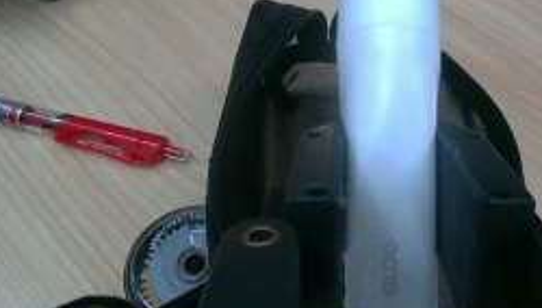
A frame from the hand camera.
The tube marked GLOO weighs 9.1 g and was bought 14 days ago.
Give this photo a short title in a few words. Stationery on a wooden table
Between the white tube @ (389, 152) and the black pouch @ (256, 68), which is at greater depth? the black pouch
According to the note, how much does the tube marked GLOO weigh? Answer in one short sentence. The tube marked GLOO weighs 9.1 g.
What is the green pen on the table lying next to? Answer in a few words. The pen is red, not green; it's near the pouch.
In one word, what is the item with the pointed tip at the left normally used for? Writing
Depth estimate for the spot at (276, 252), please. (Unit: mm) about 70 millimetres
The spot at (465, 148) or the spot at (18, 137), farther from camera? the spot at (18, 137)
